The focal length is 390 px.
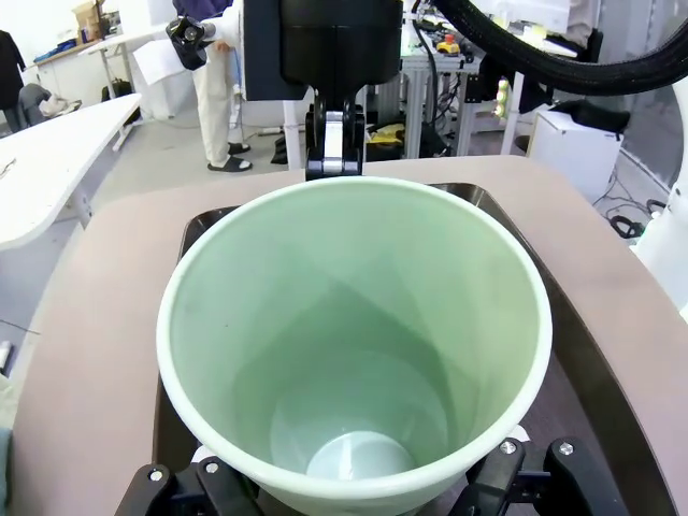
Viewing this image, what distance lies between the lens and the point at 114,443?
209 mm

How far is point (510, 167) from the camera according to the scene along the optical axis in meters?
0.47

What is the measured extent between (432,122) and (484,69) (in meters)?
0.77

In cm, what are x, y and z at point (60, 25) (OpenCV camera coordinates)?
(-312.6, -264.9, 287.6)

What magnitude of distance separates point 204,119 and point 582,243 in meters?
2.14

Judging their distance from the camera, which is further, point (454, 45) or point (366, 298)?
point (454, 45)

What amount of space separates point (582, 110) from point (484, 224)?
206.4 cm

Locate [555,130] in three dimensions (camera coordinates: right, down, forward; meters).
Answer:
(1.022, -0.648, 1.619)

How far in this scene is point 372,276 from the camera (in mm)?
142

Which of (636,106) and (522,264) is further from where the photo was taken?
(636,106)

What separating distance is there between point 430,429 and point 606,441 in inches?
5.70

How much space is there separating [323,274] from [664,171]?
3402mm

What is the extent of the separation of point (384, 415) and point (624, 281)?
11.56 inches

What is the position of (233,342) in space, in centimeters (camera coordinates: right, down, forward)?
(-3.6, 2.5, 12.2)

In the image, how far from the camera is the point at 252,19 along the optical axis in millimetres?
177

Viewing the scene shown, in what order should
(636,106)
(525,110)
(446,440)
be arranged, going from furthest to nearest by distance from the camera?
(636,106) → (525,110) → (446,440)

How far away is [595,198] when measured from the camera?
74.99 inches

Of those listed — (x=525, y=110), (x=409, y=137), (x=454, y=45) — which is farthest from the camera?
(x=525, y=110)

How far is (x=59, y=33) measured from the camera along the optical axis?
2.95 meters

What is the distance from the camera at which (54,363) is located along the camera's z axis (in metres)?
0.25

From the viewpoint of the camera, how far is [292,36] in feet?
0.59

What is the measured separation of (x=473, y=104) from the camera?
171.2 centimetres
